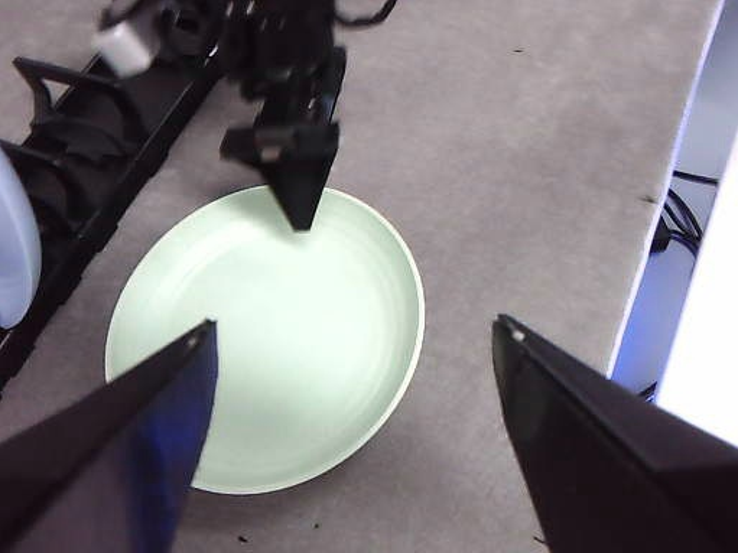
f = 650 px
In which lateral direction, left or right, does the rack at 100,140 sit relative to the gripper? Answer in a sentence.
In the photo, the rack at 100,140 is found to the left of the gripper.
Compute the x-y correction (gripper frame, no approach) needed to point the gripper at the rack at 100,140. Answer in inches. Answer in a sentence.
Aligning the claw with the rack at 100,140 in the end effector's frame takes 7.7in to the left and 2.2in down.
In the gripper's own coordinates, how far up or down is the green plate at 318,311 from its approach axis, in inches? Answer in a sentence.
In the gripper's own frame, the vertical correction needed to align with the green plate at 318,311 is 5.5in down.
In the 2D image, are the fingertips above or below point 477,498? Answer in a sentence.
The fingertips appear above point 477,498 in the 2D image.
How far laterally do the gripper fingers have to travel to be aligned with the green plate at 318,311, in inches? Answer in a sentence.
Compared with the fingertips, the green plate at 318,311 sits off to the side by 1.0in to the left.
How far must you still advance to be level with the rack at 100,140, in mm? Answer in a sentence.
Moving straight along its axis, the tool tip reaches the level of the rack at 100,140 after 375mm.
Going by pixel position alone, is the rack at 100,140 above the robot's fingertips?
Yes.
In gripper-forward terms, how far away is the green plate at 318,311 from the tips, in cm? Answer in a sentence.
Depth-wise, along the approach, the green plate at 318,311 lies in front of the fingers by 25.8cm.
